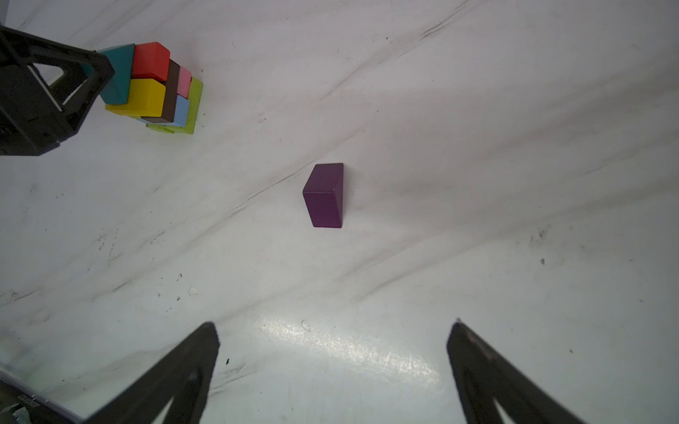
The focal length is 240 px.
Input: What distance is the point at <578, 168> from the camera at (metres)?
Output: 0.174 m
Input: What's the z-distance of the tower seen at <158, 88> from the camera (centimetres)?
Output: 23.6 cm
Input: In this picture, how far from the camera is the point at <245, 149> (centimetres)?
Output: 26.2 cm
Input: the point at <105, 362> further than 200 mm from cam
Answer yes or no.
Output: Yes
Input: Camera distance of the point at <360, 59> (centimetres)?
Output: 23.1 cm
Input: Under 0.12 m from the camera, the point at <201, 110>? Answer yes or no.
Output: No
